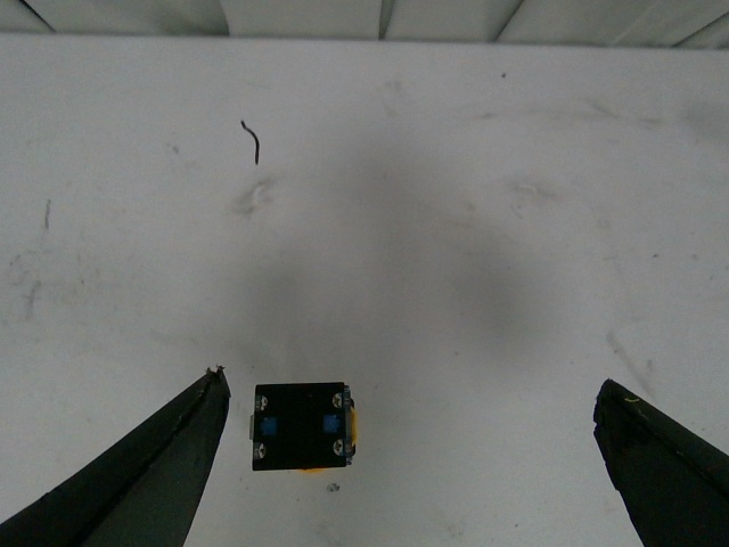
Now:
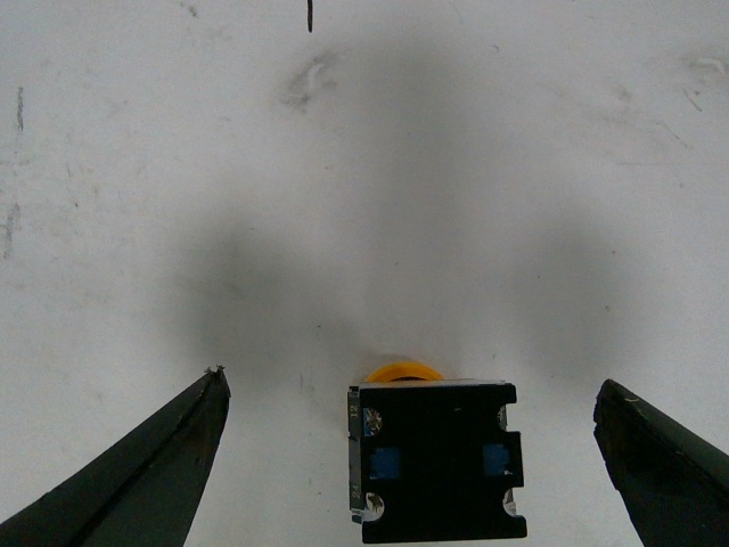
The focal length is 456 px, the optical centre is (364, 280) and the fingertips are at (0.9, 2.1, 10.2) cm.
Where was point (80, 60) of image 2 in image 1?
[93, 182]
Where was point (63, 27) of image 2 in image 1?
[82, 160]
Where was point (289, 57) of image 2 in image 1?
[240, 181]
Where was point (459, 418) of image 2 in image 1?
[310, 401]
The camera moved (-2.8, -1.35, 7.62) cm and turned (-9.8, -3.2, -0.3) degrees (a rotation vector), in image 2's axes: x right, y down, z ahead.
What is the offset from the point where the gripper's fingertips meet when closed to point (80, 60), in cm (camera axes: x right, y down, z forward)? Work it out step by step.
Same point in image 1: (93, 182)
Lens distortion: small
With the camera's turn undone = (93, 182) rotated by (9.8, 3.2, 0.3) degrees = (114, 100)
Parallax in y = 100 - 60 = 40 px
Pixels from centre = 100 - 280 = -180 px
Depth = (focal length · move down - pixels from centre · move ahead) / parallax = (456 · (-1.35) - (-180) · 7.62) / 40 = (-615.6 - (-1371.6)) / 40 = 756 / 40 = 18.9 cm
Right of the camera ≈ -12.0 cm
Down from the camera ≈ -9.2 cm
Offset = (right, down, depth) - fingertips = (-12.0, -9.2, 18.9) - (0.9, 2.1, 10.2) = (-12.9, -11.3, 8.7) cm
Is that point where the fingertips would close? no
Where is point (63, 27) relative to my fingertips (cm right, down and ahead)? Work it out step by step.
Same point in image 1: (82, 160)
Lens distortion: small
With the camera's turn undone = (82, 160) rotated by (9.8, 3.2, 0.3) degrees = (101, 76)
Parallax in y = 76 - 27 = 49 px
Pixels from centre = 76 - 280 = -204 px
Depth = (focal length · move down - pixels from centre · move ahead) / parallax = (456 · (-1.35) - (-204) · 7.62) / 49 = (-615.6 - (-1554.48)) / 49 = 938.88 / 49 = 19.2 cm
Right of the camera ≈ -12.9 cm
Down from the camera ≈ -10.8 cm
Offset = (right, down, depth) - fingertips = (-12.9, -10.8, 19.2) - (0.9, 2.1, 10.2) = (-13.8, -12.9, 9.0) cm
Is that point where the fingertips would close? no
